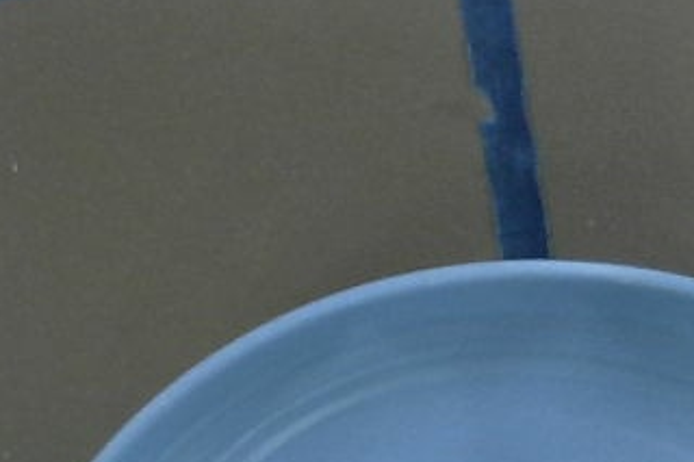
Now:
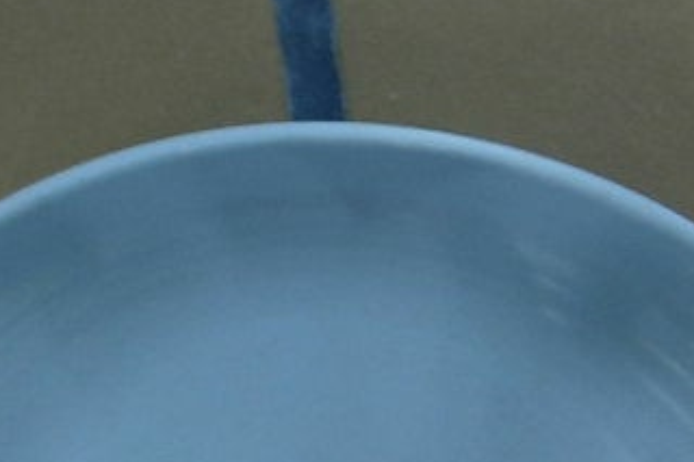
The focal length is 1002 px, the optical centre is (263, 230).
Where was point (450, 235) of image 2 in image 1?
[651, 350]
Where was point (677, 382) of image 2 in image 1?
out of view
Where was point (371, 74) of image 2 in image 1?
[571, 203]
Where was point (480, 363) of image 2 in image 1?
[672, 461]
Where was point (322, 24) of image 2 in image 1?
[525, 158]
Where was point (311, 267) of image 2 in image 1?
[521, 375]
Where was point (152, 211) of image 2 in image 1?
[390, 327]
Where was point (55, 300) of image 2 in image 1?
[295, 400]
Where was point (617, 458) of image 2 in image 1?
out of view
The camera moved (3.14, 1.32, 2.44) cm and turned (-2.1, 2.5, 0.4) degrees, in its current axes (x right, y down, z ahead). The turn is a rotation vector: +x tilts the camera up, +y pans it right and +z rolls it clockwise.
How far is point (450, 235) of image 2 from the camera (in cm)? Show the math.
In image 1: (651, 350)
Lens distortion: small
Without the rotation = (651, 350) rotated by (2.1, -2.5, -0.4) degrees = (601, 309)
Shift in x = 601 - 450 = 151 px
Pixels from centre = 601 - 263 = 338 px
Depth = (focal length * move right - pixels from centre * move ahead) / shift = (1002 * 3.14 - 338 * 2.44) / 151 = (3146.28 - 824.72) / 151 = 2321.56 / 151 = 15.4 cm
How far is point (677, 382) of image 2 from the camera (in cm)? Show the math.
In image 1: out of view, so can't triangulate
Depth: about 15.4 cm
